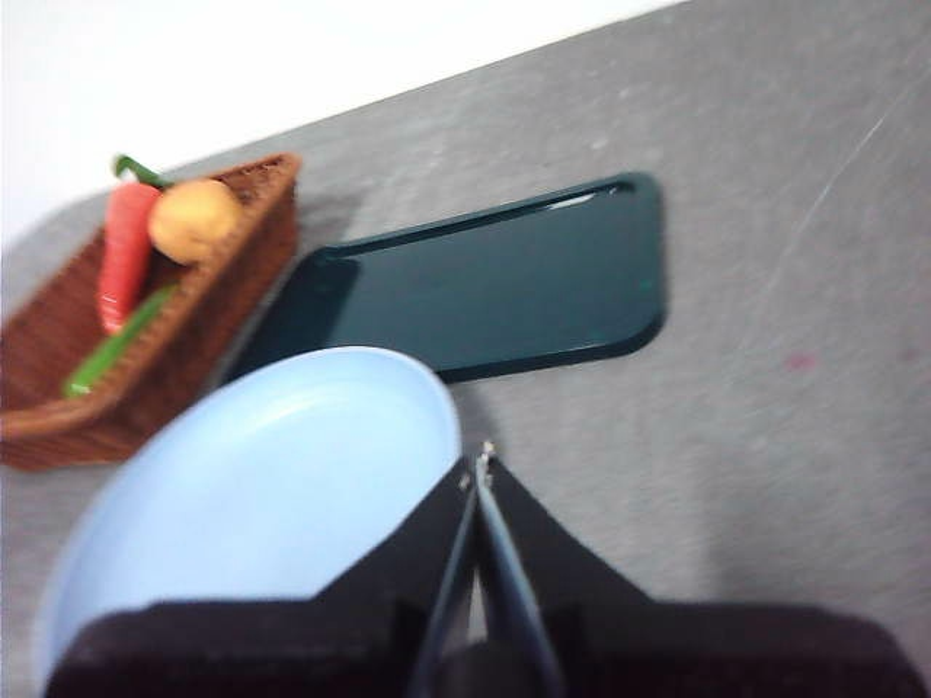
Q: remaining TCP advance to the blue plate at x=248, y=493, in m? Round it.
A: 0.17 m
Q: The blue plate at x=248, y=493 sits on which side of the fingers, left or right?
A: left
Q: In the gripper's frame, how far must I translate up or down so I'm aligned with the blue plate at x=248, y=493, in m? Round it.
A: 0.11 m down
